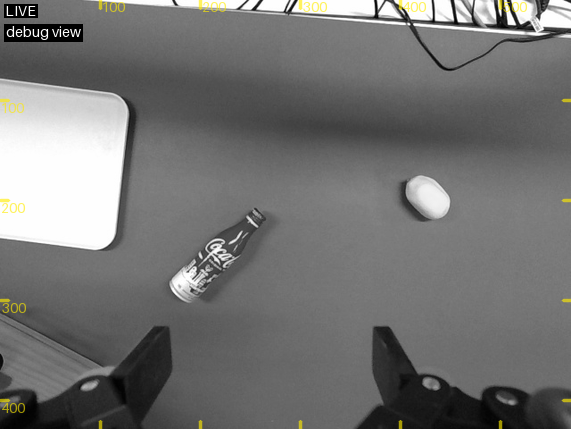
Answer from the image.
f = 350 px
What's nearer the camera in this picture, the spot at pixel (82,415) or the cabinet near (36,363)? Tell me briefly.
Closer: the spot at pixel (82,415)
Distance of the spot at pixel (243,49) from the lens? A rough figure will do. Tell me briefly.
Around 60 cm.
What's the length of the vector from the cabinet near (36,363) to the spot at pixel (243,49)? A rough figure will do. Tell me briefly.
Straight line: 61 cm.
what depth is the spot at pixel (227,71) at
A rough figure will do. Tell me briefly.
60 cm.
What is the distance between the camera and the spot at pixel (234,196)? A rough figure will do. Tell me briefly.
60 cm from the camera.
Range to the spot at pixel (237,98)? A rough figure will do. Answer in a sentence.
The depth is 60 cm.
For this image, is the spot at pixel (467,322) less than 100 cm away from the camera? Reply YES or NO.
YES
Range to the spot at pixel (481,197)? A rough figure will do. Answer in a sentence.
Its depth is about 61 cm.
